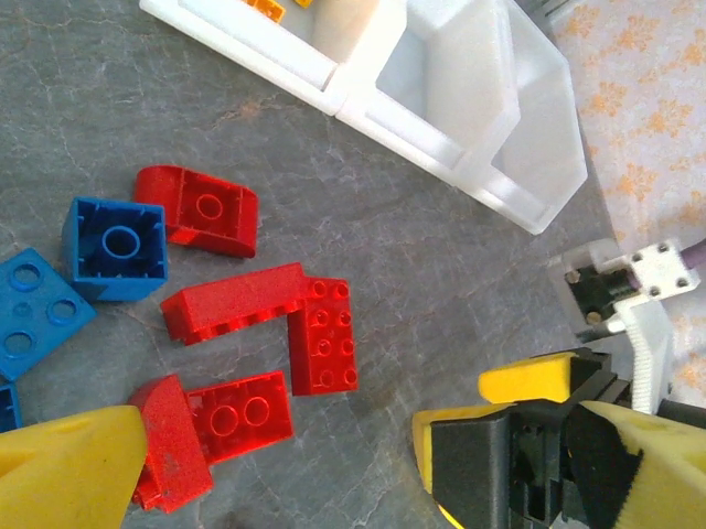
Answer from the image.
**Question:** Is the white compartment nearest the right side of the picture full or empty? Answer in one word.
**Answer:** Empty

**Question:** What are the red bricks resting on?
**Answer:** A grey marbled surface

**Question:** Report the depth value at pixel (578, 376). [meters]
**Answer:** Around 0.242 meters.

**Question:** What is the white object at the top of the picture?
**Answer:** A divided plastic container

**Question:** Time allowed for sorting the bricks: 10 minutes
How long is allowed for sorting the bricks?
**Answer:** 10 minutes

